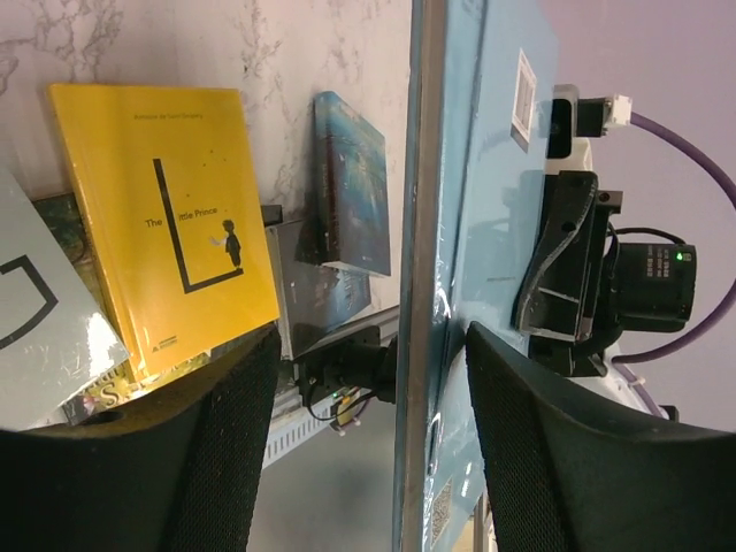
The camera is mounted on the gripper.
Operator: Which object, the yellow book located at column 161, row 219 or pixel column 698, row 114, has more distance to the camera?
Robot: pixel column 698, row 114
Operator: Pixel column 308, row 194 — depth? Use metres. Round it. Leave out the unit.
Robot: 0.58
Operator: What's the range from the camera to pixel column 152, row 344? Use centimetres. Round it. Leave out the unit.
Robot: 35
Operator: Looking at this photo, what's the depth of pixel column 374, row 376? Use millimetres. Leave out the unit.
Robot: 601
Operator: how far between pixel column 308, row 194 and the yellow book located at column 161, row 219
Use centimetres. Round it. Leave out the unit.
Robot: 25
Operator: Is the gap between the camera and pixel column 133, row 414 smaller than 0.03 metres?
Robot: No.
